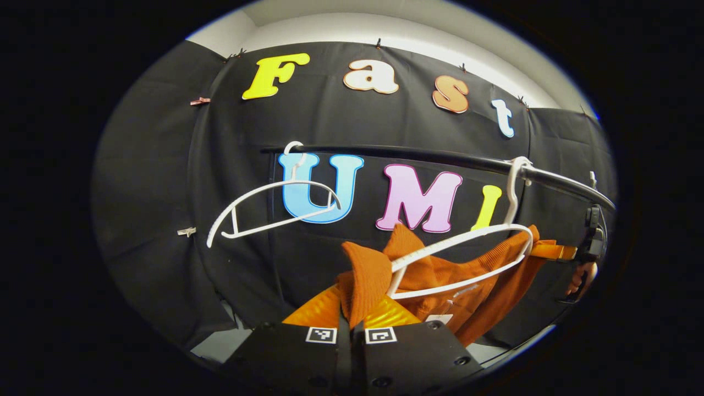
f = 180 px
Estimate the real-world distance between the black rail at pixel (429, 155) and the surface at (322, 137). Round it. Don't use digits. fifty-one centimetres
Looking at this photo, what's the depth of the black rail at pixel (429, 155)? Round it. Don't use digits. nineteen centimetres
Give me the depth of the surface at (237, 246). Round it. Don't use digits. sixty-seven centimetres
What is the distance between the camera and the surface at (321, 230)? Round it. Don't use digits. sixty-six centimetres
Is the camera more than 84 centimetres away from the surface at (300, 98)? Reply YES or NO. NO
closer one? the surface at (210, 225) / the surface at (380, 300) the surface at (380, 300)
